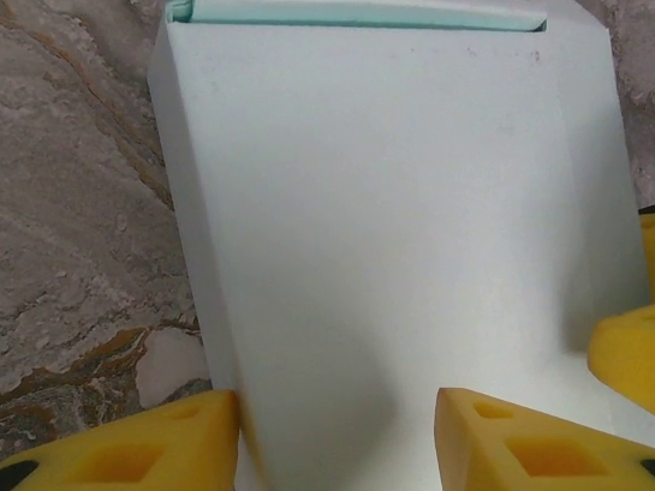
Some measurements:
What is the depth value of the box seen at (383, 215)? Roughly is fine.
101 mm

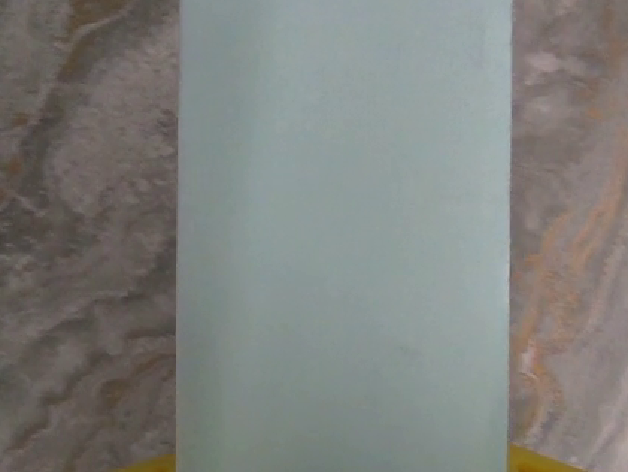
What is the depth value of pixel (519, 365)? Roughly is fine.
167 mm

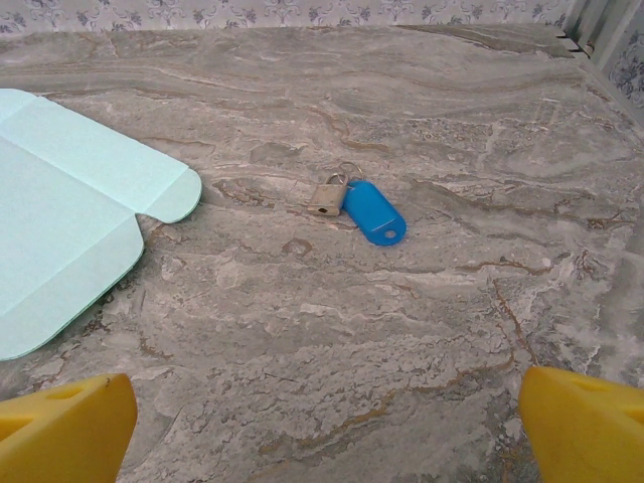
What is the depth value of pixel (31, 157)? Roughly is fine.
246 mm

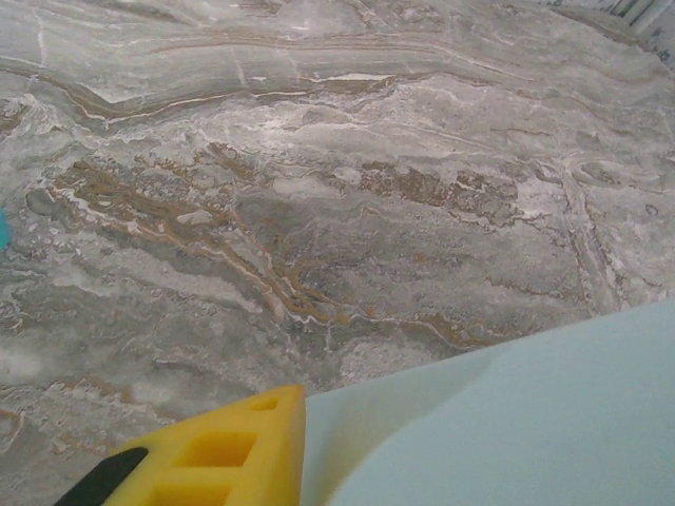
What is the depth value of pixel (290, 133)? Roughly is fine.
253 mm

